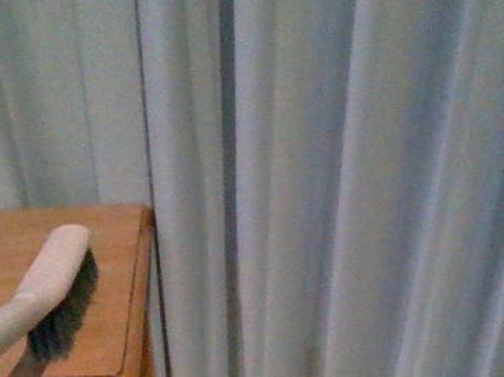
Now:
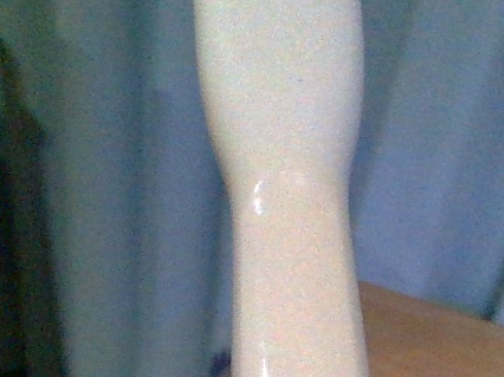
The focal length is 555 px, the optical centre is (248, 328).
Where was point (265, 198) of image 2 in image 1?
out of view
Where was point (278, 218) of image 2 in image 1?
out of view
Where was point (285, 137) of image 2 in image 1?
out of view
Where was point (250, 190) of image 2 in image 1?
out of view
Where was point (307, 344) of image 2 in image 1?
out of view
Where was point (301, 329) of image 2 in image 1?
out of view
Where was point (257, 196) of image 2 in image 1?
out of view
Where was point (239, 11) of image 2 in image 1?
out of view
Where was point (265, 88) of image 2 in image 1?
out of view
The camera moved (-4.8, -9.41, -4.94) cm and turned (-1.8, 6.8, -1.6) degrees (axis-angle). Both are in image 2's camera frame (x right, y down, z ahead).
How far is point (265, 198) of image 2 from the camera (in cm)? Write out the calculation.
Match in image 1: out of view, so can't triangulate
Depth ≈ 10.1 cm
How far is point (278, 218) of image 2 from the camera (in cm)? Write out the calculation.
Match in image 1: out of view, so can't triangulate
Depth ≈ 9.8 cm
